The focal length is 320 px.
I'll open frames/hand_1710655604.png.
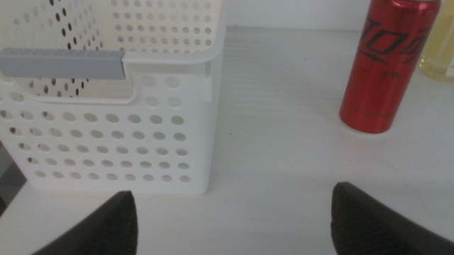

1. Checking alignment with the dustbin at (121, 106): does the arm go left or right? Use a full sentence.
In this image, the dustbin at (121, 106) sits on the gripper's left.
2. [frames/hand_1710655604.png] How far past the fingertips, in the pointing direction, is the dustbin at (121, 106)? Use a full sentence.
The along-axis distance from the fingertips to the dustbin at (121, 106) works out to 4.0 inches.
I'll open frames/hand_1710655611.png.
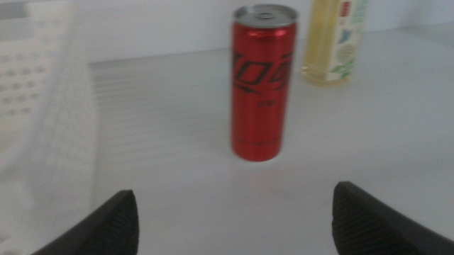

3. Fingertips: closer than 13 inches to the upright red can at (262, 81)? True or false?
true
